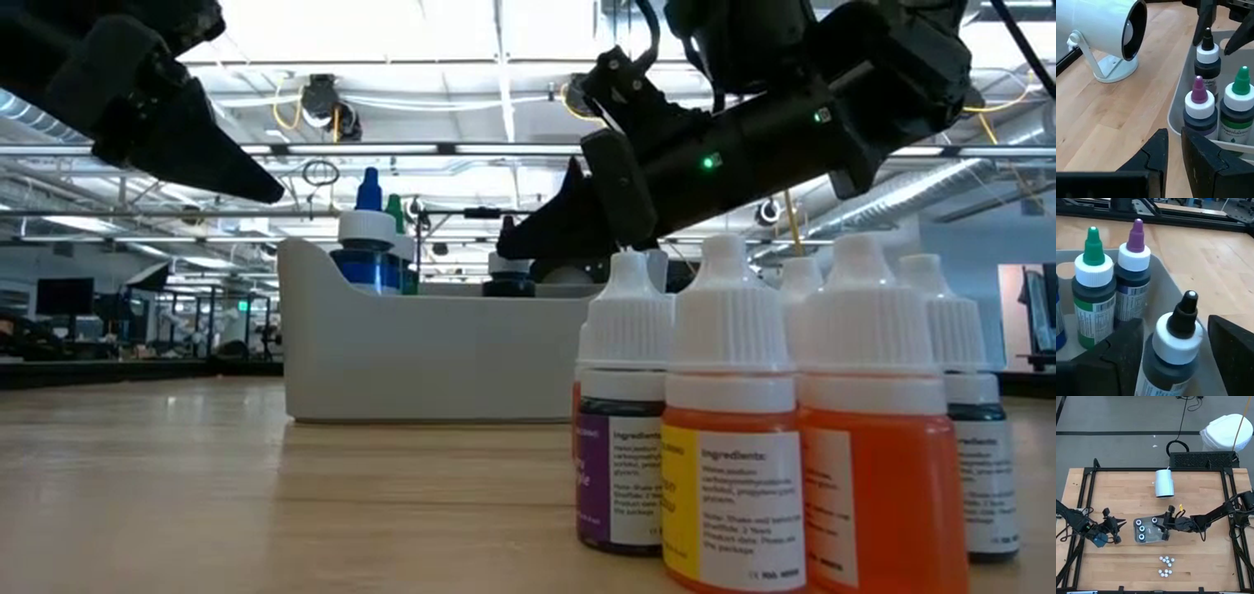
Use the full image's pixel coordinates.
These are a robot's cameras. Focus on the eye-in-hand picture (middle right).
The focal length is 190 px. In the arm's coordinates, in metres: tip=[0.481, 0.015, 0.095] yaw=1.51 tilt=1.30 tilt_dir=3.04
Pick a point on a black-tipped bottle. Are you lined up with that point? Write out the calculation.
Black-tipped bottle: pixel (1176, 342)
Spot straight below the gripper: (1176, 321)
Gap right in the image: about -0.001 m
Gap up in the image: about -0.016 m
Image right, in the arm's axes = (cos(yaw), sin(yaw)) = (cos(1.51), sin(1.51)) = (0.061, 0.998)
Image up, in the arm's axes = (-sin(yaw), cos(yaw)) = (-0.998, 0.061)
Move = gap right * image right + gap up * image up = -0.001 * (0.061, 0.998) + (-0.016) * (-0.998, 0.061) = (0.016, -0.002) m
Target = tip + move = (0.481, 0.015) + (0.016, -0.002) = (0.497, 0.013) m
Length of the move = sqrt(0.016^2 + (-0.002)^2) = 0.016 m
Lined up (within 0.02 m)? 0.016 < 0.02, so yes
